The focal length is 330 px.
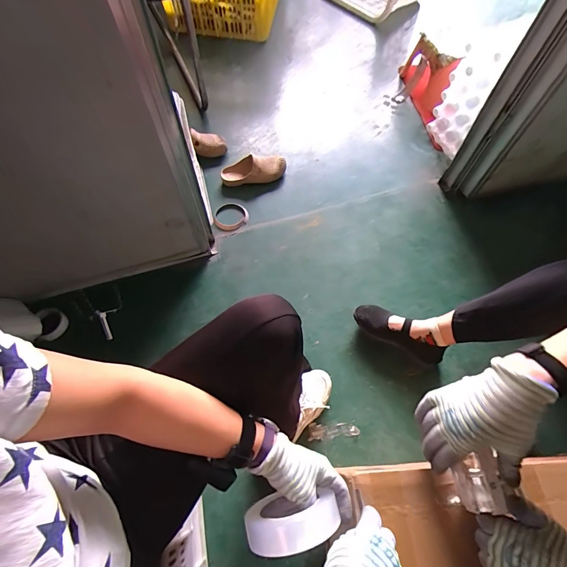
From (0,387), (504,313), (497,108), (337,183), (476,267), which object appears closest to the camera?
(0,387)

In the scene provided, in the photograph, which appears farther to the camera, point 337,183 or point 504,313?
point 337,183

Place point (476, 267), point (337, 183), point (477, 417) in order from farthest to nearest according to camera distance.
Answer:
point (337, 183), point (476, 267), point (477, 417)

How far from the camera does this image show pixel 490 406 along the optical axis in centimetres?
39.6

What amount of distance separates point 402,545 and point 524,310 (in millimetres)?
541

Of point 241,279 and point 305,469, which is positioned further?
point 241,279

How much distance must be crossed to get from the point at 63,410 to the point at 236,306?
24.9 cm

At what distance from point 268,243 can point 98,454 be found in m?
0.77

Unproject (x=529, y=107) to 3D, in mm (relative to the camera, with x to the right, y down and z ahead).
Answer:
(623, -446, 846)

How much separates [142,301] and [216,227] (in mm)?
338

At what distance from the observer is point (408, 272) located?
3.395 ft

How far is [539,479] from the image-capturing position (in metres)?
0.49

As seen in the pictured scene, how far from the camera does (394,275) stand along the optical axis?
1.03 metres

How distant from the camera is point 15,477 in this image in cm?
24.2

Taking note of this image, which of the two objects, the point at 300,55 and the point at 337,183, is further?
the point at 300,55

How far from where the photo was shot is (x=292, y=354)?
51.9 cm

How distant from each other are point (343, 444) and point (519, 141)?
3.095ft

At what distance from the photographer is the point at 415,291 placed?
993 mm

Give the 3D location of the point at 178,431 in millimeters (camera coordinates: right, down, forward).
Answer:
(-125, 176, 399)

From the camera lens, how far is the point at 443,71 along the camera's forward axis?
120.6 centimetres

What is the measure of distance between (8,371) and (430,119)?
1.44 m

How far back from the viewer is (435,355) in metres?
0.86

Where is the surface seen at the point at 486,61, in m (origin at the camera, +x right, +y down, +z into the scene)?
(0.581, -0.635, 0.956)
